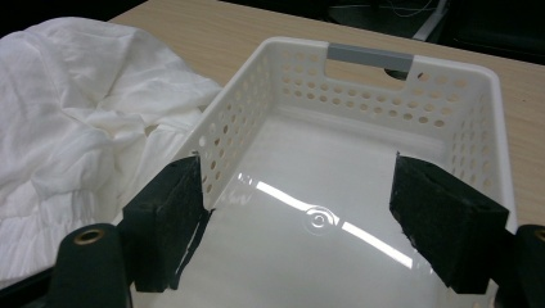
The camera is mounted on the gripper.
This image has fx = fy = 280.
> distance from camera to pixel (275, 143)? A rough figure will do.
30 cm
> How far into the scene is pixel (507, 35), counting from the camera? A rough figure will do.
79 cm
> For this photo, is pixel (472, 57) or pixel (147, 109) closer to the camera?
pixel (147, 109)
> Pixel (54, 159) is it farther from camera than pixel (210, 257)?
nope
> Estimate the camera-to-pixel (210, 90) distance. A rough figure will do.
29 cm
